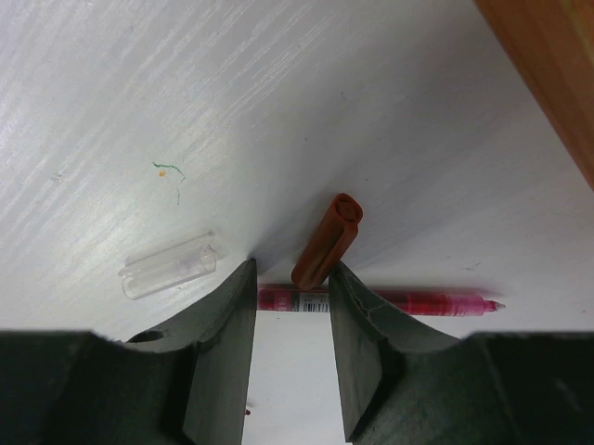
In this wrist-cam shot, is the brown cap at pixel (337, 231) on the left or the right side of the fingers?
Right

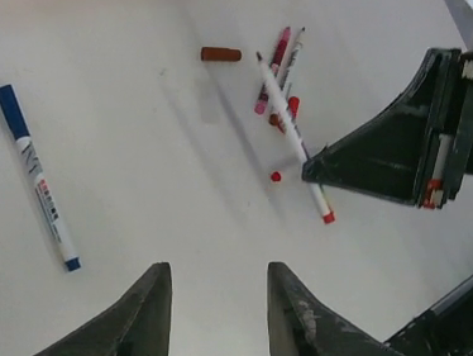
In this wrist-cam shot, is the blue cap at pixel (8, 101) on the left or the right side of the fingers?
Left

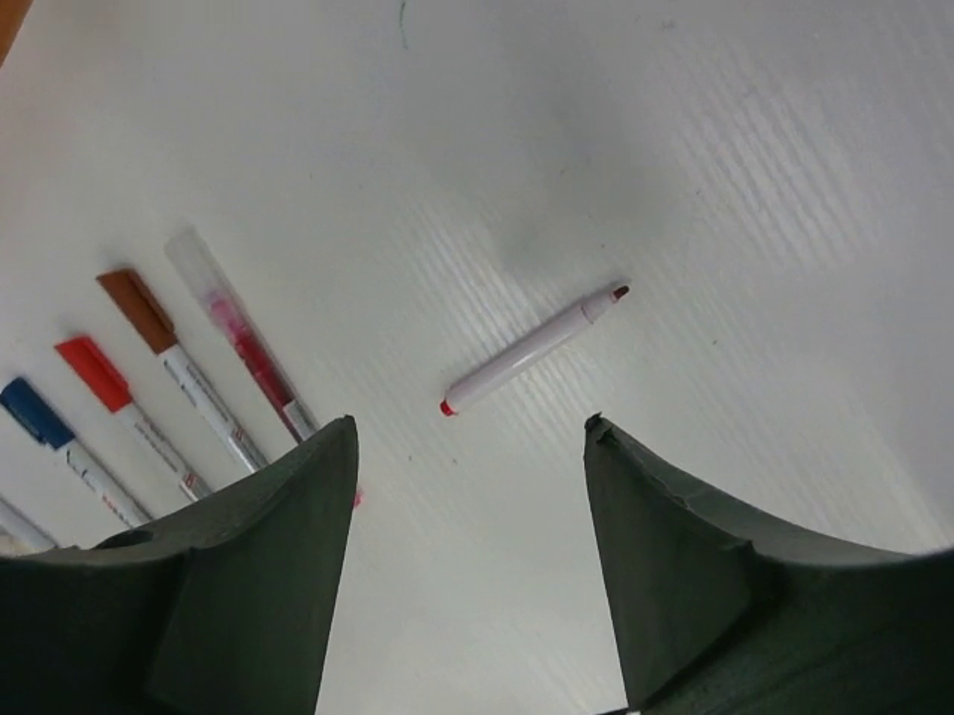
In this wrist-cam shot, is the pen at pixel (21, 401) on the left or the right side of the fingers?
Left

